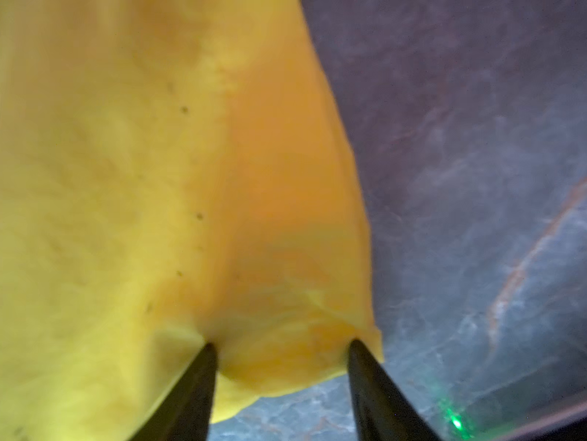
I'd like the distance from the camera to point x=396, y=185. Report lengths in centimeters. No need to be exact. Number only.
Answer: 9
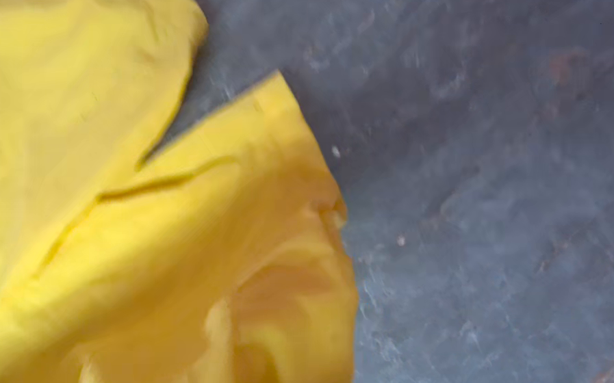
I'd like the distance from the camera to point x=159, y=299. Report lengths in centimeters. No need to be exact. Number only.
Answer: 27
